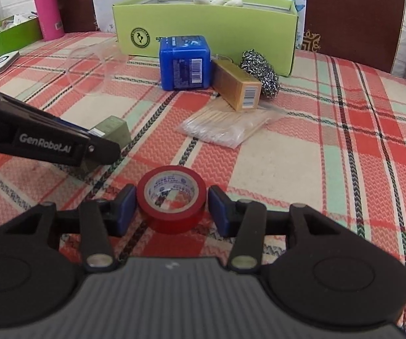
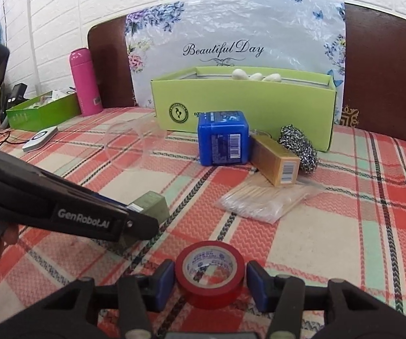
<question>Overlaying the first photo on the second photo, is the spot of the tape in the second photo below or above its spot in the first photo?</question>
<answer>below</answer>
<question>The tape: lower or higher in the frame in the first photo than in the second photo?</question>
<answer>higher</answer>
